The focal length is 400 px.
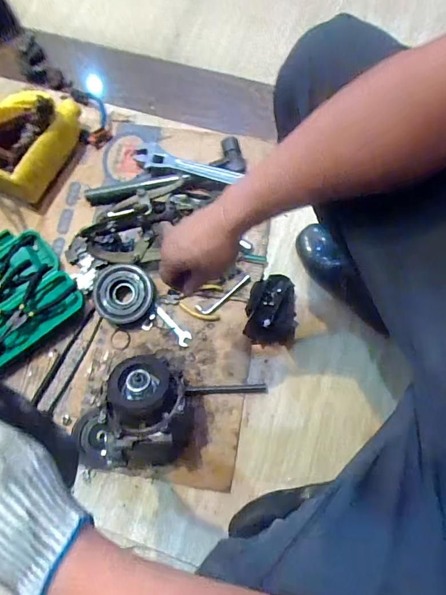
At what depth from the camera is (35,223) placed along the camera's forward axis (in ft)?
2.679

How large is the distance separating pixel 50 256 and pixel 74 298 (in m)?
0.107

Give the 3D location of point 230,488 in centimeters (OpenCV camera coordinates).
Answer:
(1.3, 32.8, 68.9)

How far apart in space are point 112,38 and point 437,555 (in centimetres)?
119.5

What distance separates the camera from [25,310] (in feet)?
2.451

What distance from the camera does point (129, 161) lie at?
0.839 meters

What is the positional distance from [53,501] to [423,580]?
269mm

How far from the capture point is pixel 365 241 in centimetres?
41.1

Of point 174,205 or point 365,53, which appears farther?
point 174,205

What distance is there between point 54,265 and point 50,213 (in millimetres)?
117

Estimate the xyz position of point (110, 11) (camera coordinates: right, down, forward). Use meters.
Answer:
(-0.255, -0.649, 0.913)

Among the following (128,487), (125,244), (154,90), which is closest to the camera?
(128,487)

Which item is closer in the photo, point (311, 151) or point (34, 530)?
point (34, 530)

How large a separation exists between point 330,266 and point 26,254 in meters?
0.583

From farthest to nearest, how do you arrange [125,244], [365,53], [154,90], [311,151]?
[154,90] > [125,244] > [365,53] > [311,151]

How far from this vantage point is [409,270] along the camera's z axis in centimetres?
40.2

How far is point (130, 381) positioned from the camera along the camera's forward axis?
22.52 inches

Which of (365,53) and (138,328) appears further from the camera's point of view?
(138,328)

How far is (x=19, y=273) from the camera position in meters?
0.776

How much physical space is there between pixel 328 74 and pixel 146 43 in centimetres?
75.5

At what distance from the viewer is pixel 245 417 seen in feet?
2.370

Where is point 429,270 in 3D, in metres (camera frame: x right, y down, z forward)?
(0.204, -0.026, 0.397)

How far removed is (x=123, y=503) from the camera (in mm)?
695
